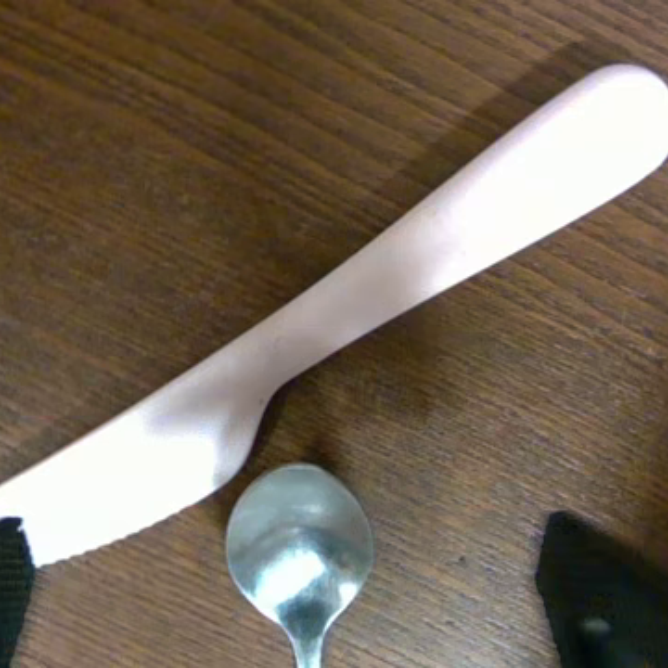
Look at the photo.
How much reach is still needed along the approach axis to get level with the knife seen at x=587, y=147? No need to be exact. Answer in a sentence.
Along the tool axis, the knife seen at x=587, y=147 sits beyond the tool tip by 0.05m.
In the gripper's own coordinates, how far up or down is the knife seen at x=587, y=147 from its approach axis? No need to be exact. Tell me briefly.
Go 0.05m up.
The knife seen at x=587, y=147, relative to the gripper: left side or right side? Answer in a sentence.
The side of the gripper that the knife seen at x=587, y=147 is on is the right.
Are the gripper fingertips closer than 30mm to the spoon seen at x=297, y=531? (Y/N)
Y
